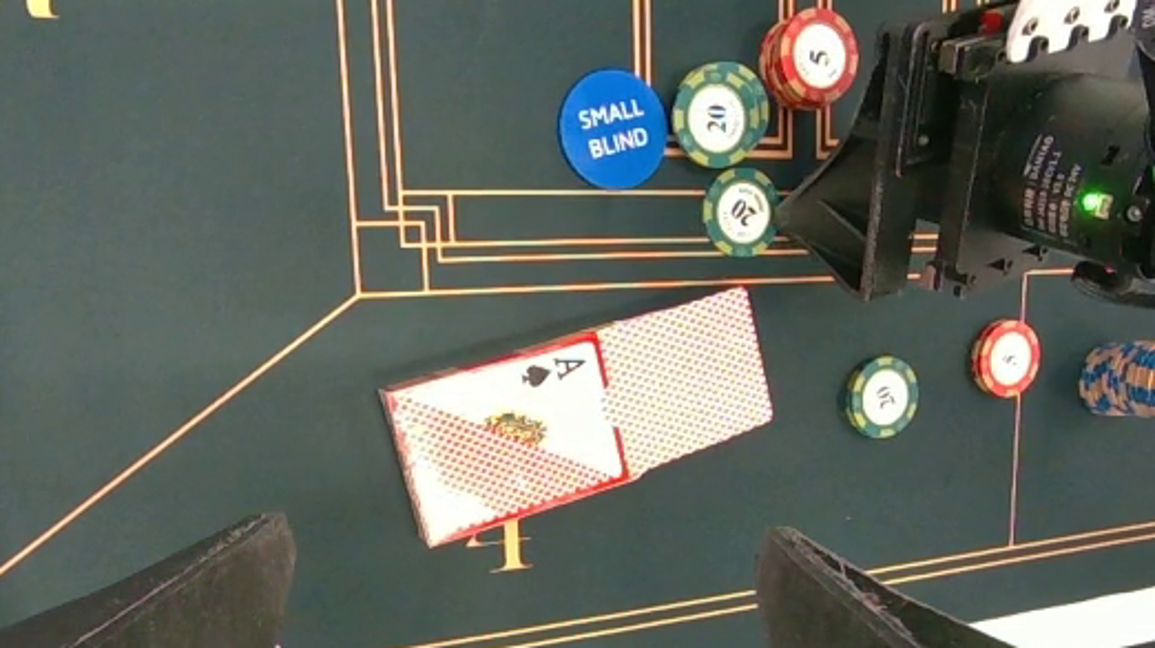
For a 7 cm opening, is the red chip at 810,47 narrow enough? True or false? True.
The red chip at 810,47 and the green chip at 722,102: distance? ~5.0 cm.
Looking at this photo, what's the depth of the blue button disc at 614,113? ~36.4 cm.
